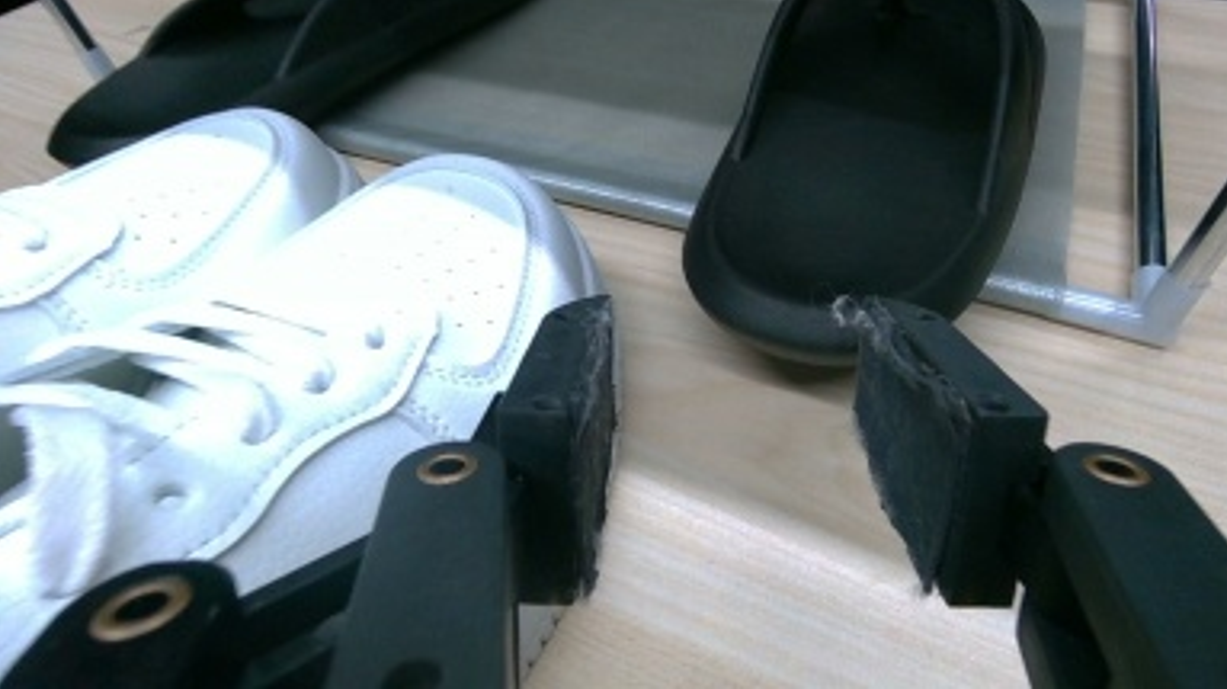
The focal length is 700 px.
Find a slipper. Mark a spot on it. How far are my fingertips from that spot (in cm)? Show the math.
Where the fingertips would meet: at (730, 344), depth ≈ 11.2 cm
Slipper: at (863, 190), depth ≈ 21.7 cm
Forward = object depth - fingertip depth = 21.7 - 11.2 = 10.5 cm
Right of the fingertips ≈ 5.0 cm
Down from the fingertips ≈ -4.2 cm
Total distance = √(forward² + right² + down²) = √(10.5² + 5.0² + (-4.2)²) = 12.4 cm
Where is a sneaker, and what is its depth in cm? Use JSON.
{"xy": [219, 421], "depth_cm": 11.2}
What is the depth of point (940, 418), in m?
0.077
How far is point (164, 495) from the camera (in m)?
0.101
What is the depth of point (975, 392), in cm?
7.5
